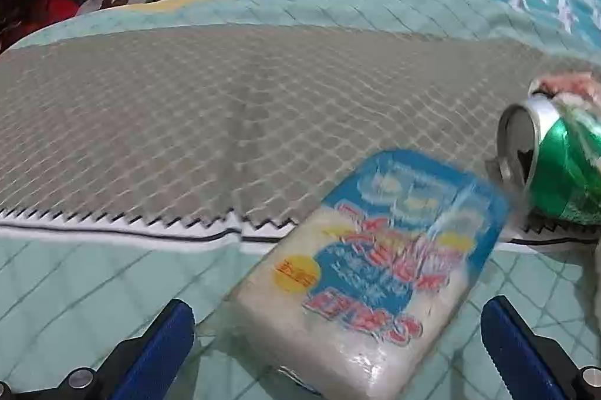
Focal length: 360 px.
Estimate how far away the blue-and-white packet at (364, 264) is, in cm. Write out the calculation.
Real span ≈ 6.1 cm
Edges: (311, 211), (438, 337)
Span in pixels = √((438 − 311)² + (337 − 211)²) = 179 px
Depth = focal length × real span / span in pixels = 360 × 6.1 / 179 = 12.3 cm
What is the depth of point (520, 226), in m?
0.181
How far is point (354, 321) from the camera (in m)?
0.101
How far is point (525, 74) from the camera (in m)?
0.294
